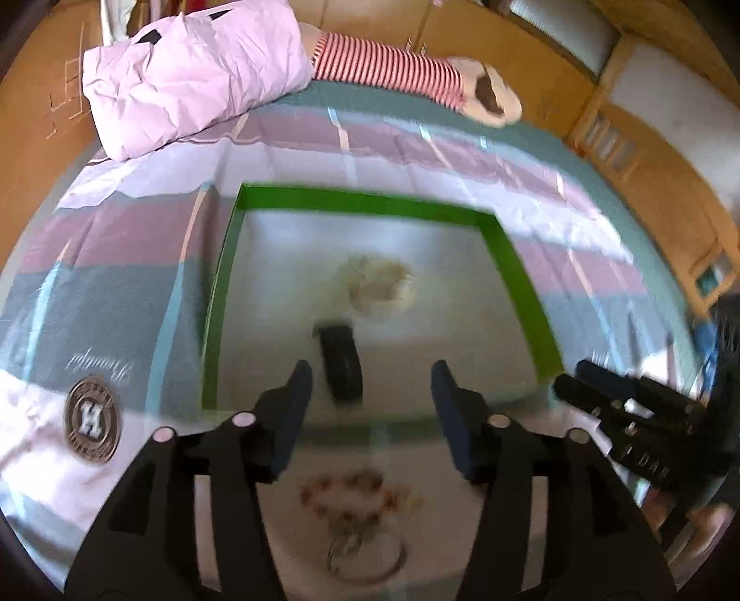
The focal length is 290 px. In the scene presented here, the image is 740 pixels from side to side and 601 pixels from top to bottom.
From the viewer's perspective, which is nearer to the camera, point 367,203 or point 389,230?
point 367,203

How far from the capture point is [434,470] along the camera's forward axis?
20.0cm

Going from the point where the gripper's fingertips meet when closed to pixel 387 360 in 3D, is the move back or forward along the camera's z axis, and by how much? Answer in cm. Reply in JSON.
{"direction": "forward", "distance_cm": 11.8}

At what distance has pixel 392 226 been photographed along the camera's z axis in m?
0.303

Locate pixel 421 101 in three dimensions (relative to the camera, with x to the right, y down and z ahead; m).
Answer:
(0.165, -0.620, 0.755)

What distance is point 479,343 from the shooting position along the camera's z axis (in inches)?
11.02

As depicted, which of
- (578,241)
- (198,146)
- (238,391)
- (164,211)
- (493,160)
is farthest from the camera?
(493,160)

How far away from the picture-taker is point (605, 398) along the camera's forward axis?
0.119 metres

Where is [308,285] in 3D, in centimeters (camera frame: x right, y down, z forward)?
(-6.0, -0.9, 27.2)

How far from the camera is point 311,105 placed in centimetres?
54.5

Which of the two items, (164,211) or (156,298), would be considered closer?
(156,298)

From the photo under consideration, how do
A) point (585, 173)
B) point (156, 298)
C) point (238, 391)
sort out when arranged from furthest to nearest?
point (585, 173) > point (156, 298) > point (238, 391)

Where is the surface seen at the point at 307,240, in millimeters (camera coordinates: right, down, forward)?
(-68, -59, 299)

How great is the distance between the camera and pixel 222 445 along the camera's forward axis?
61 millimetres

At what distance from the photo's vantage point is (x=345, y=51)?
638 millimetres

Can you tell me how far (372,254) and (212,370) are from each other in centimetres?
20.7

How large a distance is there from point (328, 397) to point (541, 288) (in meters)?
0.330

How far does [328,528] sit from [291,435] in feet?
0.504

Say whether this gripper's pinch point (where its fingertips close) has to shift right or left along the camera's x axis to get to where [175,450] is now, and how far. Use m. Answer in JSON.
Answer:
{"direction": "left", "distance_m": 0.053}

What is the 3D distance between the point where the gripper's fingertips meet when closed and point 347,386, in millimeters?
59

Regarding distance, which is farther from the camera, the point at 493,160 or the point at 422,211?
the point at 493,160

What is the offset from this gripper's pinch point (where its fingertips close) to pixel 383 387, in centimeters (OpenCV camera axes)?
(1.2, 4.5, 10.3)

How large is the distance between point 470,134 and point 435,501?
31.17 inches

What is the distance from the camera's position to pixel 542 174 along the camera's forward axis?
631 mm

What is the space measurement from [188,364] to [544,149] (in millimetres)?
1238

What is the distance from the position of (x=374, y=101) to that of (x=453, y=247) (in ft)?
1.865

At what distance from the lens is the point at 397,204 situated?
0.921 feet
